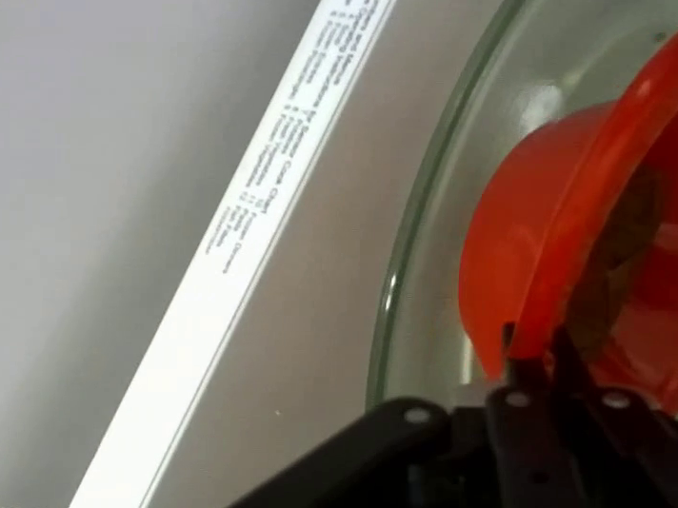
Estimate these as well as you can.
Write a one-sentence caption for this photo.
A dark gripper holds a tilted red bowl over a round glass plate.
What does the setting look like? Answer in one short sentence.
It looks like the inside of a microwave, with a round glass plate on a pale floor and a white strip of printed text along the front.
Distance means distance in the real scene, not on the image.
how far is it the spot at pixel <269, 148> to the spot at pixel <18, 127>
Reply in plain English.
About 70 mm, straight-line.
How far apart, point to point, are the spot at pixel <210, 280> and the red bowl located at <520, 211>? Reply in plain English.
~98 mm
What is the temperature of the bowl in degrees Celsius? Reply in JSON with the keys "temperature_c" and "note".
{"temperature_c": null, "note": "The bowl's temperature can't be told from the photo."}
is the spot at pixel <575, 185> behind the red bowl located at <520, 211> depth-wise
(Y/N)
N
Does the gap between the lens and the spot at pixel <210, 280> exceed 100 mm? (Y/N)
Y
